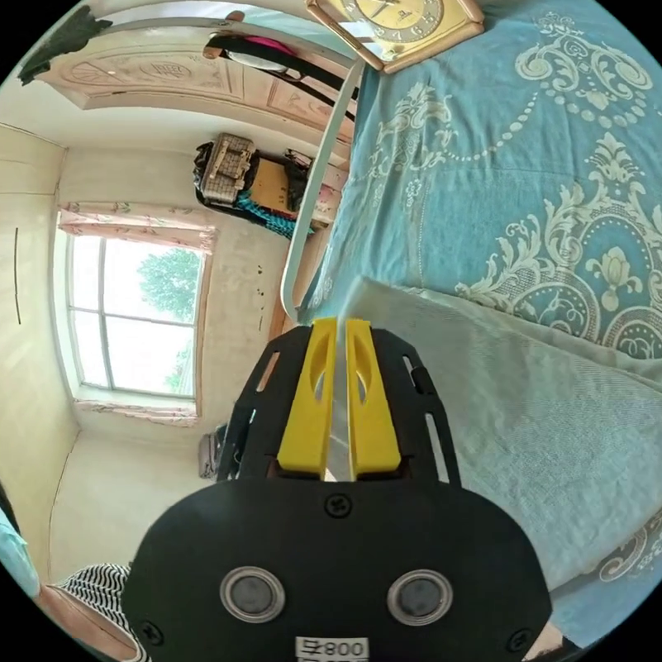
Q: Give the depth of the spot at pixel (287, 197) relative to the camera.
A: 184.8 cm
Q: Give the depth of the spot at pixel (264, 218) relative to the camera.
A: 204.1 cm
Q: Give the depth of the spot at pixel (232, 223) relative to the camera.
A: 235.4 cm
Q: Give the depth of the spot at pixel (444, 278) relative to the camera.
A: 29.4 cm
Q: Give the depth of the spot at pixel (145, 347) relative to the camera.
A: 267.2 cm
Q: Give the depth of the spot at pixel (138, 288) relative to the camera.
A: 232.9 cm
